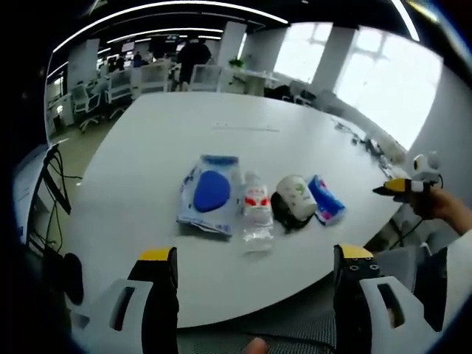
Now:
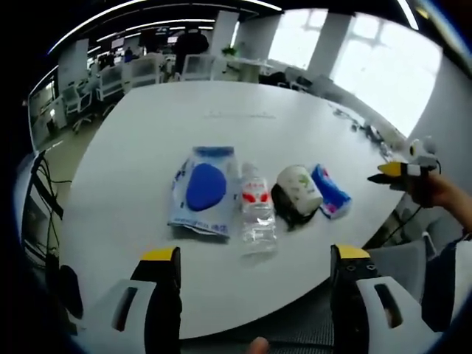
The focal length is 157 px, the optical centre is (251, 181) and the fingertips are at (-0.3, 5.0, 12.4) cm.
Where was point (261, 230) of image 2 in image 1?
[260, 231]
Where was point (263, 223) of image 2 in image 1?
[262, 225]
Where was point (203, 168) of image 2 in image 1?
[209, 175]
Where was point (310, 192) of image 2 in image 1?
[305, 198]
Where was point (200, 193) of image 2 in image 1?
[206, 196]
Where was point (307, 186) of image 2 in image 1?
[303, 194]
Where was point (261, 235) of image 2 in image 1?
[260, 235]
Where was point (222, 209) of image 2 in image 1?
[226, 211]
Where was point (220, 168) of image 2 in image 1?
[225, 175]
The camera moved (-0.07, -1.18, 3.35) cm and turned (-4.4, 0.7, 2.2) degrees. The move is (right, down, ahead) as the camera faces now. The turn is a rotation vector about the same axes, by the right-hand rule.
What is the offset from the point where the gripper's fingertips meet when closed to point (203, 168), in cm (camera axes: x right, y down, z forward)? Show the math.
Match in image 1: (209, 175)
Lens distortion: small
Corrected for the turn = (209, 175) rotated by (4.4, -0.7, -2.2) degrees = (206, 165)
Disparity in x = 206 − 203 = 3 px, too small to triangulate
Estimated depth ≈ 32.1 cm
Right of the camera ≈ -10.3 cm
Down from the camera ≈ -2.9 cm
Offset = (right, down, depth) − fingertips = (-10.3, -2.9, 32.1) − (-0.3, 5.0, 12.4) = (-10.0, -7.9, 19.7) cm
Would the fingertips close on that exact spot? no
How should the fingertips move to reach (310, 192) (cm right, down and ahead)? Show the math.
Match in image 1: (305, 198)
Lens distortion: small
Corrected for the turn = (305, 198) rotated by (4.4, -0.7, -2.2) degrees = (303, 184)
Disparity in y = 184 − 192 = -8 px, too small to triangulate
Estimated depth ≈ 26.2 cm
Right of the camera ≈ 10.3 cm
Down from the camera ≈ 1.8 cm
Offset = (right, down, depth) − fingertips = (10.3, 1.8, 26.2) − (-0.3, 5.0, 12.4) = (10.6, -3.2, 13.8) cm
Would the fingertips close on that exact spot? no
